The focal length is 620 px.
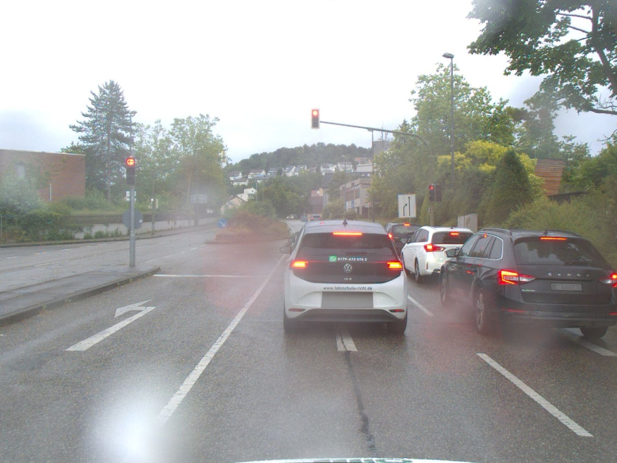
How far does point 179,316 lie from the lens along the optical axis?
10332mm

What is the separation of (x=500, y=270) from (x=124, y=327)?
17.7 ft

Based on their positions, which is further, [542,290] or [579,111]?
[579,111]

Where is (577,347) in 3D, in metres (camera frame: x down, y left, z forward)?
(1.39, -3.36, 7.67)

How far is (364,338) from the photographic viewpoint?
8.30 m

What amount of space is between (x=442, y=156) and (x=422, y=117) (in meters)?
4.70

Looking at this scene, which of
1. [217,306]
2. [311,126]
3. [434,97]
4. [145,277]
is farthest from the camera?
[434,97]

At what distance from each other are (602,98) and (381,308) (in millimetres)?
12955

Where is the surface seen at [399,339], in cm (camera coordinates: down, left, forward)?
(137, -122, 826)

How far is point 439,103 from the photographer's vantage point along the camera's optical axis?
55.2 metres

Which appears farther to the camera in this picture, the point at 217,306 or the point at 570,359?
the point at 217,306

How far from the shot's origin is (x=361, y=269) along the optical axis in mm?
8366

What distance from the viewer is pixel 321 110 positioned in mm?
31770

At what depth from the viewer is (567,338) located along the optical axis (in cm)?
829

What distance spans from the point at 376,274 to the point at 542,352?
7.63 feet

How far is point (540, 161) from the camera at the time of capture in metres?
62.8

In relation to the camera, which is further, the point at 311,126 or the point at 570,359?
the point at 311,126

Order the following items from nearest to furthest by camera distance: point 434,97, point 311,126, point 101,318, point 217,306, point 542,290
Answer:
1. point 542,290
2. point 101,318
3. point 217,306
4. point 311,126
5. point 434,97

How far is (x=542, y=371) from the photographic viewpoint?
7.86 metres

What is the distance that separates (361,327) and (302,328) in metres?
0.84

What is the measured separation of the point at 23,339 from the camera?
27.4ft

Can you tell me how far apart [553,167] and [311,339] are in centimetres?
6121

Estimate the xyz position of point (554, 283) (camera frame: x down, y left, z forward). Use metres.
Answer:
(0.62, -3.08, 7.68)
